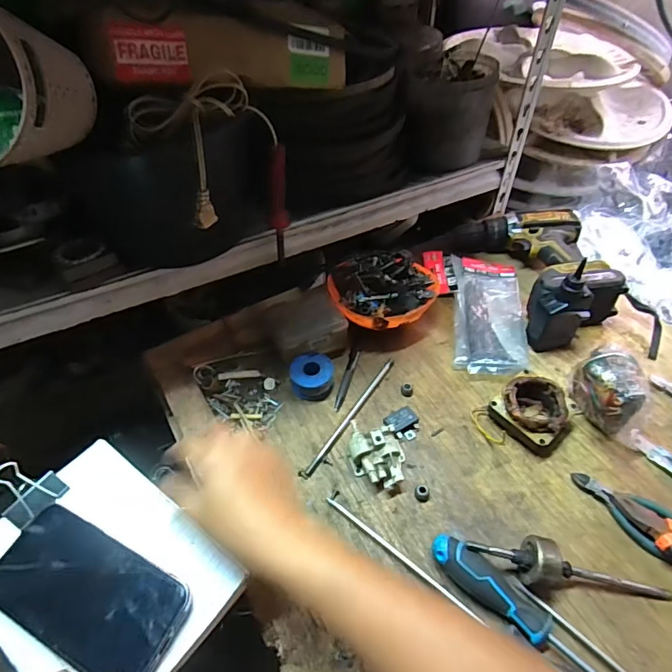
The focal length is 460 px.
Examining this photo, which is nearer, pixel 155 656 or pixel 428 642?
pixel 428 642

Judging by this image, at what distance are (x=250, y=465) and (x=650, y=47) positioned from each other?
0.946m

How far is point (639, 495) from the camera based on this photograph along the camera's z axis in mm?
490

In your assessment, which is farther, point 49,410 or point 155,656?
point 49,410

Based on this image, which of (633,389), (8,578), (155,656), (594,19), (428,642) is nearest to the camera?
(428,642)

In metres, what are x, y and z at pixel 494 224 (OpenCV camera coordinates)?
(0.253, -0.178, 0.739)

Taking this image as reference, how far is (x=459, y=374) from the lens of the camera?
0.599 meters

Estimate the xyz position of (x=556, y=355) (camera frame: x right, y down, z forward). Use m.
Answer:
(0.295, 0.027, 0.620)

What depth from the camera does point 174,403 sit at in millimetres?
540

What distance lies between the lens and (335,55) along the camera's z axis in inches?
22.39

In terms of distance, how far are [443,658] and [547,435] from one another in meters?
0.300

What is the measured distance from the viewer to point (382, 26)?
0.806 m

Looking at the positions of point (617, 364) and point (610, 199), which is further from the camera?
point (610, 199)

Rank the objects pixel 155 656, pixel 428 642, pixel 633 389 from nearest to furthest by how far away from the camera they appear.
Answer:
1. pixel 428 642
2. pixel 155 656
3. pixel 633 389

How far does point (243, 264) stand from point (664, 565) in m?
0.587

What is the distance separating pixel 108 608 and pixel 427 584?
27.4cm

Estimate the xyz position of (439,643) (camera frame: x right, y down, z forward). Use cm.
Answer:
(6.2, 18.4, 27.7)

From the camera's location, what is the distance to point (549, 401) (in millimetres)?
535

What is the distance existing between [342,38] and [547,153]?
449 mm

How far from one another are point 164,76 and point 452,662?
0.579m

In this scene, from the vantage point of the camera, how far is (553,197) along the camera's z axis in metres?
0.864

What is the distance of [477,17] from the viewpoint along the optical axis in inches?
39.24

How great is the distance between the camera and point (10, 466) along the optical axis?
0.429 meters
